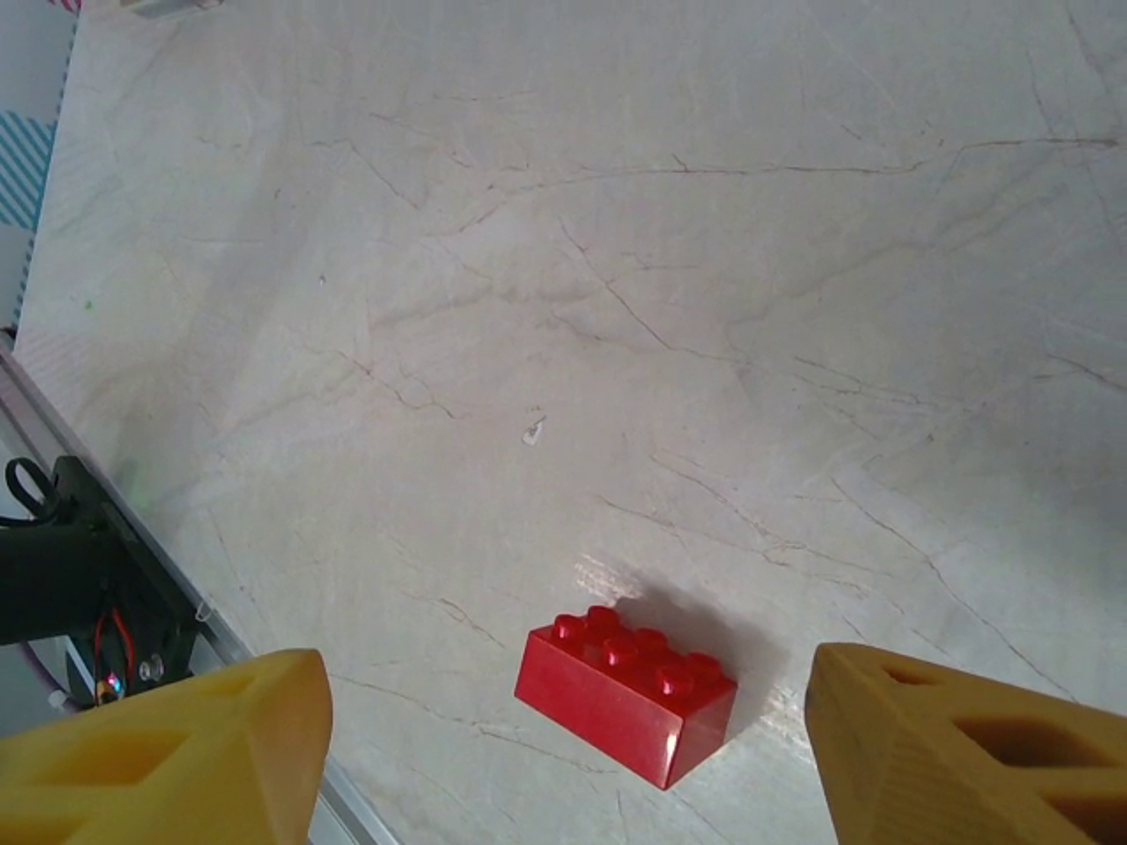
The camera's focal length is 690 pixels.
### Measured side to side, is the red lego @ (652,705) larger than 20 millimetres?
[a] Yes [b] No
[a] Yes

### What size is the red lego @ (652,705) along its longest edge?
[a] 55 millimetres [b] 14 millimetres [c] 110 millimetres [d] 28 millimetres
[a] 55 millimetres

### Depth reading at the red lego @ (652,705)?
[a] 100 millimetres [b] 162 millimetres
[b] 162 millimetres

